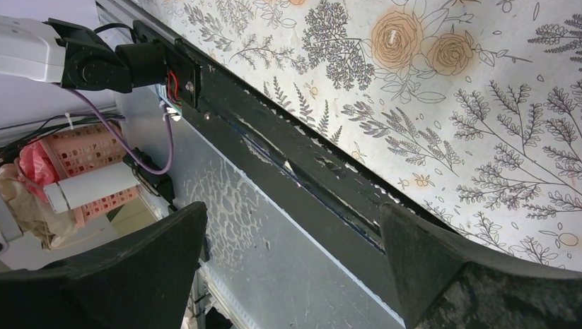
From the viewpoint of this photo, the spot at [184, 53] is 17 inches away.
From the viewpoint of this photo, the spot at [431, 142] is 9 inches away.
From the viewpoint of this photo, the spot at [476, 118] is 8 inches away.
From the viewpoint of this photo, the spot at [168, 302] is 4 inches away.
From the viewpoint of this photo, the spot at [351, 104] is 11 inches away.
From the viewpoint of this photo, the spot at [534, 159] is 7 inches away.
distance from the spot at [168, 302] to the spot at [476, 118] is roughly 8 inches
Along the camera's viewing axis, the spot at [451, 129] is 9 inches out.
